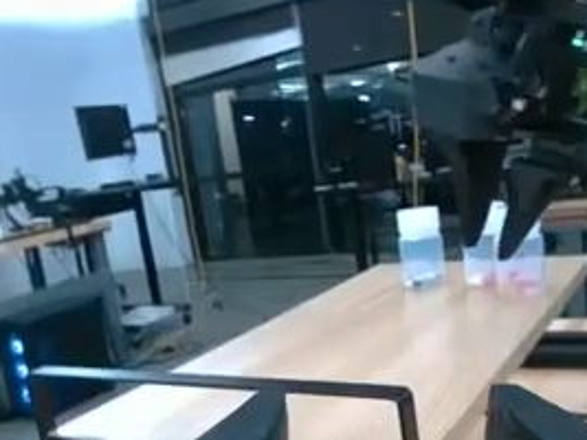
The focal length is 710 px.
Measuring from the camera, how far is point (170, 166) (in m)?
4.883

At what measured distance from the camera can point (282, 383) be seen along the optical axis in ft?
0.929

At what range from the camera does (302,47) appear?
16.170 ft

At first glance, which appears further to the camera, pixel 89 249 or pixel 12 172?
pixel 12 172

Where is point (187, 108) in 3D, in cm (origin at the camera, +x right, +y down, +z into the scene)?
(-75.6, -78.8, 528.0)

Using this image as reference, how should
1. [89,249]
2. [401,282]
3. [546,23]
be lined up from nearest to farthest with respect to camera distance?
[546,23] < [401,282] < [89,249]

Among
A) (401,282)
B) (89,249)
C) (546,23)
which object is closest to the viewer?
(546,23)

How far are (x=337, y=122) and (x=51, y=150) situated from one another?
1951 mm

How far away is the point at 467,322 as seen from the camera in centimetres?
44.9

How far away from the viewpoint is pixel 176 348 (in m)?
4.147

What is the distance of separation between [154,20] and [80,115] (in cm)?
142.9

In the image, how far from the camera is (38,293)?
3814 millimetres

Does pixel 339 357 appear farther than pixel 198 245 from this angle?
No

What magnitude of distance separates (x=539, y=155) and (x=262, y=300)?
14.443ft

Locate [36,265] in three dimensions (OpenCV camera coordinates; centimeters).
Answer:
(-147.8, 26.6, 414.0)

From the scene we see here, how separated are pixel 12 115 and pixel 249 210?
168.3 centimetres

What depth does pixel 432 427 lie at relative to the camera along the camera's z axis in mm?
296

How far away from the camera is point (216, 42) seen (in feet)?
17.151

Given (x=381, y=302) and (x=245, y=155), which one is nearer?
(x=381, y=302)

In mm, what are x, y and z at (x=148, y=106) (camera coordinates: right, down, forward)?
(-1068, -824, 5422)

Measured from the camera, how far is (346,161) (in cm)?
442.7

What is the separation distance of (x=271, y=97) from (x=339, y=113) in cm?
54.0

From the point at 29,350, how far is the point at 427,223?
3231 mm
